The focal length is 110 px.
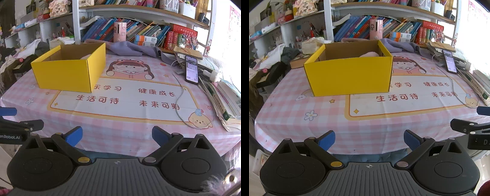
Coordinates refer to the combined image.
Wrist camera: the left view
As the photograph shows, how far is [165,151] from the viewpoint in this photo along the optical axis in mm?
63

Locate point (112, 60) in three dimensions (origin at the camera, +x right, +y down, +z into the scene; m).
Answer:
(-0.025, -0.211, 0.576)

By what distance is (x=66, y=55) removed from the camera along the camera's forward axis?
496mm

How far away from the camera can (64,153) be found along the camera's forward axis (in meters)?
0.062

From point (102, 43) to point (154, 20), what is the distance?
0.520m

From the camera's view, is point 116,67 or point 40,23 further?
point 40,23

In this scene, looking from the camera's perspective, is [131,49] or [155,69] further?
[131,49]

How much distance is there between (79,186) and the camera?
0.119 ft

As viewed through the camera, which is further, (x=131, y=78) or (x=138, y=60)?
(x=138, y=60)

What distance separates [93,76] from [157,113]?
23.4 cm

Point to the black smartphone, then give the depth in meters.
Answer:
(191, 69), 0.459 meters

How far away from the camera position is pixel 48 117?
0.293m

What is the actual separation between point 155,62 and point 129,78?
257 millimetres

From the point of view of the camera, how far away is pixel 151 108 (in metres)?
0.324

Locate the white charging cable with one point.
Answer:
(179, 96)

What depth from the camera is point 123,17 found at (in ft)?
2.090

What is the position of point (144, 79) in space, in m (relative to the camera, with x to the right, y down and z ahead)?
(0.111, -0.085, 0.443)

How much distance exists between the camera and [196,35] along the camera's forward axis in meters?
0.590

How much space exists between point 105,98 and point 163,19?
857mm
